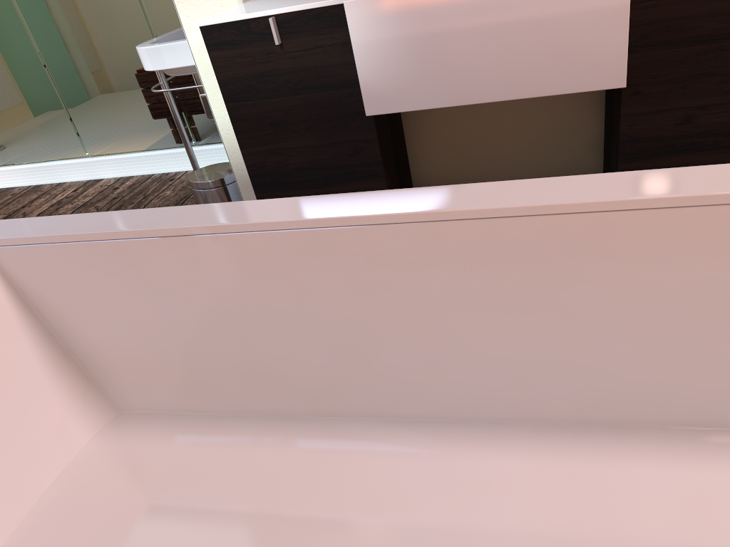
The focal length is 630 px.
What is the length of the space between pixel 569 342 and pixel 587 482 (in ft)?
0.66

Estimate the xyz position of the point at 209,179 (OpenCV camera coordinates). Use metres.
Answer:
(-0.59, -0.45, 2.40)

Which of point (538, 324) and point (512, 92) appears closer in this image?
point (538, 324)

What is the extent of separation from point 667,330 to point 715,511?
24 cm

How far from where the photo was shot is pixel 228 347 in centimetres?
109

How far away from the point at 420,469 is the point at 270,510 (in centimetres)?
24

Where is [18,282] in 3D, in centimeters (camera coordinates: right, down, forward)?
(-61, -3, 111)

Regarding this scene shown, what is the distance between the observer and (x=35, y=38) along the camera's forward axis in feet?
10.8

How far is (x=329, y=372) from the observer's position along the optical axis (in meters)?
1.07

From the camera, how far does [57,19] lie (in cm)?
320

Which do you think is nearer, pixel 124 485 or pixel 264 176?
pixel 124 485

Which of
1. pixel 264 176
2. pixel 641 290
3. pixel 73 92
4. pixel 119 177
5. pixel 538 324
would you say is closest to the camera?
pixel 641 290

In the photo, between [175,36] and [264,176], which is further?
[175,36]

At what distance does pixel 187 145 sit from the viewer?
2.60m

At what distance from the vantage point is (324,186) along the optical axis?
1.86m

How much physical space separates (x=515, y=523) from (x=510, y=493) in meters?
0.05

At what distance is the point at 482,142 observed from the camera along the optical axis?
2.06 meters

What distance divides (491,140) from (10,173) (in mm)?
3090

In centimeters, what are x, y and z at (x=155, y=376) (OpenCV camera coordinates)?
(-39, 14, 117)

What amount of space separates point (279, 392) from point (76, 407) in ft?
1.27

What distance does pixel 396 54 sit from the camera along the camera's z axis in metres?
1.52

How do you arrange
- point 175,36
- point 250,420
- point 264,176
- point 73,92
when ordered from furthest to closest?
point 73,92, point 175,36, point 264,176, point 250,420

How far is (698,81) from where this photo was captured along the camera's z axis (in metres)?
1.49
